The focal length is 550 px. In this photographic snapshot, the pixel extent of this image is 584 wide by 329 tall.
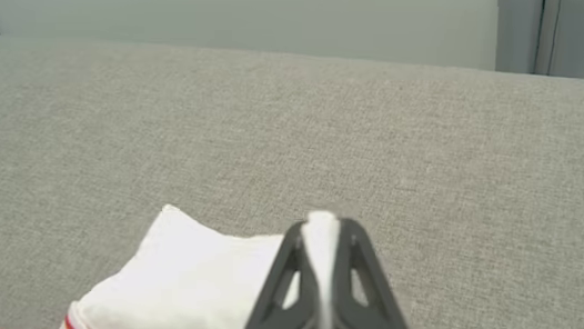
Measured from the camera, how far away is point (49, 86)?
1.366 feet

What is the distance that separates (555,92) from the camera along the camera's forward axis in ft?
1.023

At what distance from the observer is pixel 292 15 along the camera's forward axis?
0.763 metres

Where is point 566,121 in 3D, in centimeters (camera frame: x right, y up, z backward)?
(14.5, 2.2, -28.5)

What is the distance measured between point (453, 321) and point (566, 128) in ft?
0.435

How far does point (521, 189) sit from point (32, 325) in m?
0.240

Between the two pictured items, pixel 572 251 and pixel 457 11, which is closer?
pixel 572 251

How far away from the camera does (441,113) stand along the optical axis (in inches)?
12.15

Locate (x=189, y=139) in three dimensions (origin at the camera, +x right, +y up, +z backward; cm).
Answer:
(-6.1, 1.5, -33.1)

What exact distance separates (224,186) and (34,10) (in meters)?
0.870

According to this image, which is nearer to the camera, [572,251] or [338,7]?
[572,251]

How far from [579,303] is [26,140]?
336 mm

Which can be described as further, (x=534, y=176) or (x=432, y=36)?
(x=432, y=36)

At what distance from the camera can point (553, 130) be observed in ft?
0.925

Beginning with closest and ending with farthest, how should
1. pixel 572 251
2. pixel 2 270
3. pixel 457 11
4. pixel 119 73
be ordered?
1. pixel 572 251
2. pixel 2 270
3. pixel 119 73
4. pixel 457 11

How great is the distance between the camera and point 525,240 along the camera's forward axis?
0.761 ft

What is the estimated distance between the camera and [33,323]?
0.849 feet

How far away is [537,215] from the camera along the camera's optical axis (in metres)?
0.241

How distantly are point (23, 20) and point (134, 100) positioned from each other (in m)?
0.805

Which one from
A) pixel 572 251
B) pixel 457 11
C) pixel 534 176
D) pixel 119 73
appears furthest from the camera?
pixel 457 11

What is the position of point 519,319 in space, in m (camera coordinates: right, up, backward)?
(0.088, -0.060, -0.208)

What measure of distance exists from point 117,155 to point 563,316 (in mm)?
254

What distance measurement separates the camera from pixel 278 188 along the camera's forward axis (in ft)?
0.934
